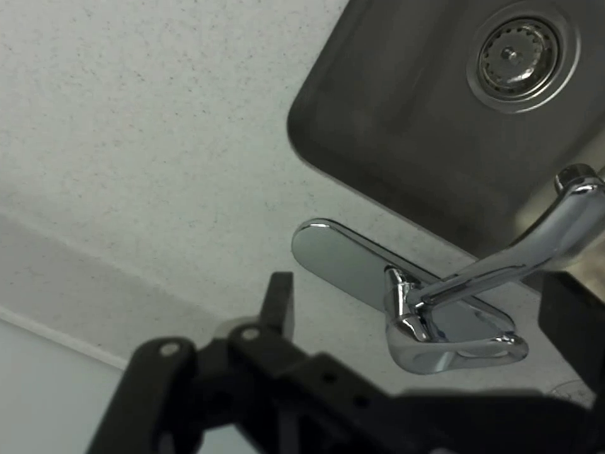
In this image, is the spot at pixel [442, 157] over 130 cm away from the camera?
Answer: No.
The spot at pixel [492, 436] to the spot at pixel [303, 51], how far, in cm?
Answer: 33.0 cm.
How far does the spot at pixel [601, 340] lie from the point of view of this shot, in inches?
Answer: 4.8 in.
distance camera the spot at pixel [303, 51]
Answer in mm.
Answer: 361 mm.
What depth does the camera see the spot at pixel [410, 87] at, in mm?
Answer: 512 mm.
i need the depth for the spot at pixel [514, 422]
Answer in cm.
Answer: 8.6 cm.
